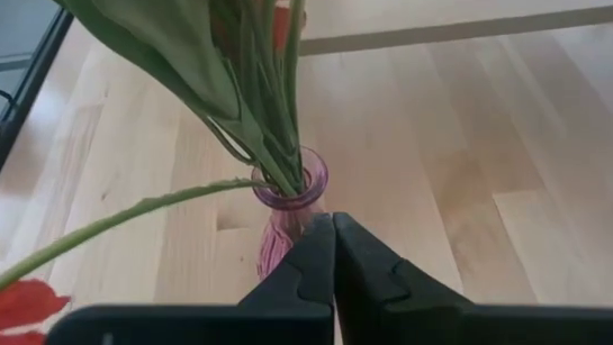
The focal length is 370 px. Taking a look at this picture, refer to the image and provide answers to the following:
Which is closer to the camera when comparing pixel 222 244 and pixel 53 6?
pixel 222 244

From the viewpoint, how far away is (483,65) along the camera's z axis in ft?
1.323

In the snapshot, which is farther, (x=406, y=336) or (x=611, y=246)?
(x=611, y=246)

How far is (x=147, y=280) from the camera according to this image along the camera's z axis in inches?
11.11

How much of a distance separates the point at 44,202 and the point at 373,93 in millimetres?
340

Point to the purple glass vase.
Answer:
[290,210]

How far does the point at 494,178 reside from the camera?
1.060 ft

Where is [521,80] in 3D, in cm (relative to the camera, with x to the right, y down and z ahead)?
(22.6, -9.7, 38.8)

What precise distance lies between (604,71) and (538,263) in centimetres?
24.7

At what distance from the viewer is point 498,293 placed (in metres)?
0.268

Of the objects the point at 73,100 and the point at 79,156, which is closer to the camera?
the point at 79,156

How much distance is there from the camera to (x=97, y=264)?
0.289 meters

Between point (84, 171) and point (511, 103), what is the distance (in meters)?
0.428

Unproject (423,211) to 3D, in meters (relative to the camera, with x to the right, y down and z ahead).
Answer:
(0.097, 0.033, 0.308)

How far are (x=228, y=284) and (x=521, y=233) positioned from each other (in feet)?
0.767

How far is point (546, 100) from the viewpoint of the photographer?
1.215ft

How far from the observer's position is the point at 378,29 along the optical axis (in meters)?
0.213

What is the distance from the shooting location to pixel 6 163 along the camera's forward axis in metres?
0.356
